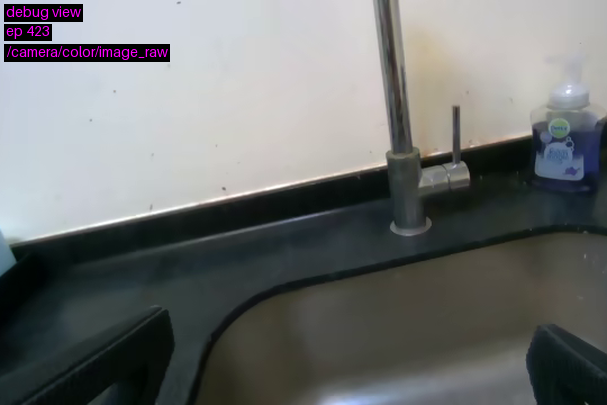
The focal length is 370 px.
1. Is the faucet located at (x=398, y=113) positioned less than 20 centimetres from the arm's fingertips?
Nope
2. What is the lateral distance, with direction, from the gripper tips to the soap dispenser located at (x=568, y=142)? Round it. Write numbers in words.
Right: twenty-five centimetres
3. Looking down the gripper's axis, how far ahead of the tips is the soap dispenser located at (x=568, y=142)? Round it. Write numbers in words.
Thirty-five centimetres
